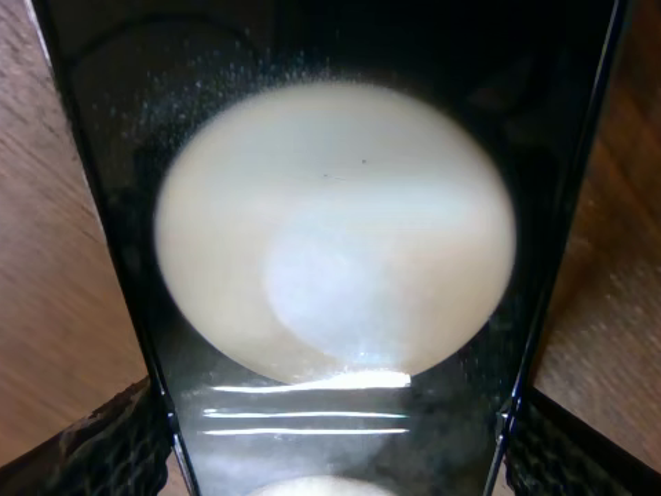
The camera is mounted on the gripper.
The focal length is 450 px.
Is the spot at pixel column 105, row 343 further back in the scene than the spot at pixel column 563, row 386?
Yes.
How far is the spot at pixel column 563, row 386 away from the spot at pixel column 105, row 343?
12.5 centimetres.
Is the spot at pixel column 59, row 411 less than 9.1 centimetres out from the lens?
No.
